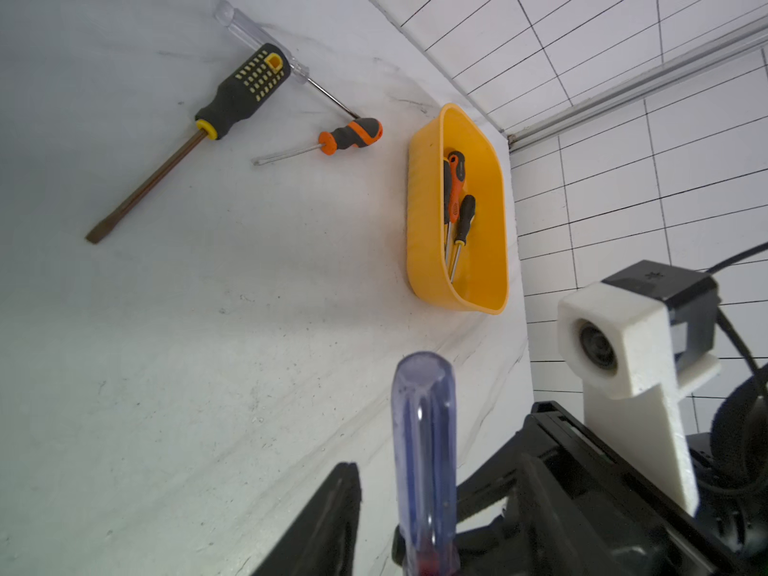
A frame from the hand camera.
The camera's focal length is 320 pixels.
Ignoring sideways offset, the storage box seen at (424, 235) is ahead of the fingertips along the gripper's pointing direction by 28.6 centimeters.
